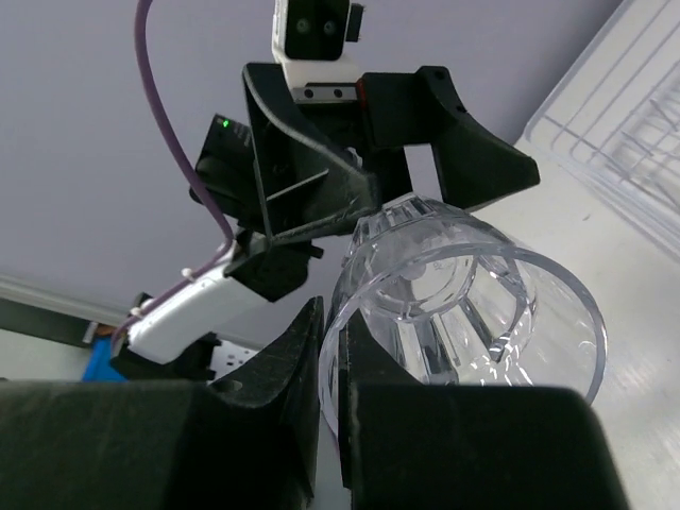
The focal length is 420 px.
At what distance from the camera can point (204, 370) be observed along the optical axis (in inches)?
20.55

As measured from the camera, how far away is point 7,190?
0.67m

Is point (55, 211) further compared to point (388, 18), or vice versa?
point (55, 211)

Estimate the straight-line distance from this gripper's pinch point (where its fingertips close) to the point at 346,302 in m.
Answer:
0.02

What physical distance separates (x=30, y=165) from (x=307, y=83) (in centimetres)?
61.7

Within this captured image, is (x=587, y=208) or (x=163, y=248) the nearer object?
(x=587, y=208)

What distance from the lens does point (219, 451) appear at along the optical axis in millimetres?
39

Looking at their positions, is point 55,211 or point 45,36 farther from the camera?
point 55,211

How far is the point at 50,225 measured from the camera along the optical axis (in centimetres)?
71.2

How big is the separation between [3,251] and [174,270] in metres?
0.29

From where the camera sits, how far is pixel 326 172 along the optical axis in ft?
0.64

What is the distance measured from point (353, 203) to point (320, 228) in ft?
0.09

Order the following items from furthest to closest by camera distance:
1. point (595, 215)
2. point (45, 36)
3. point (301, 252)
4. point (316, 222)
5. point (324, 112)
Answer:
point (45, 36)
point (595, 215)
point (301, 252)
point (324, 112)
point (316, 222)

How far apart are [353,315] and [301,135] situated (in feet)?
0.36

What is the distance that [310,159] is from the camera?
20.9 cm

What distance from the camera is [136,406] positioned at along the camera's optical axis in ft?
0.11

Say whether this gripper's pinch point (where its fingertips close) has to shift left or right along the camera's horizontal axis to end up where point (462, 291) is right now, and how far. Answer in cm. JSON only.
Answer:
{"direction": "right", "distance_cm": 6.0}

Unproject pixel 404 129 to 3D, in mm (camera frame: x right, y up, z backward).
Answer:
(37, 81, -273)

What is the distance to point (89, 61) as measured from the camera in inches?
22.81

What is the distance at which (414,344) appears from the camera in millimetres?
205

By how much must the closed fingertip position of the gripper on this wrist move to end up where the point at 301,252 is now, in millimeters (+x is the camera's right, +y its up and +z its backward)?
(-35, 19, -203)

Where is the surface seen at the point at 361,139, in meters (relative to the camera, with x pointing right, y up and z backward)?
(0.009, 0.075, -0.276)

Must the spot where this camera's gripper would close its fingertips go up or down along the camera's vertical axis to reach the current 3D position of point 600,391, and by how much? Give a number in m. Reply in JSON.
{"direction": "down", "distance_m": 0.126}

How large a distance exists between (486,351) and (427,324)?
3.0 centimetres

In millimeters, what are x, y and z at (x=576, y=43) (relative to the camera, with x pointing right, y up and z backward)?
(356, 328, -646)

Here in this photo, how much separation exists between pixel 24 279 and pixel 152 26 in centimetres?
53.2

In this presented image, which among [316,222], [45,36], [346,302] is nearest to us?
[346,302]
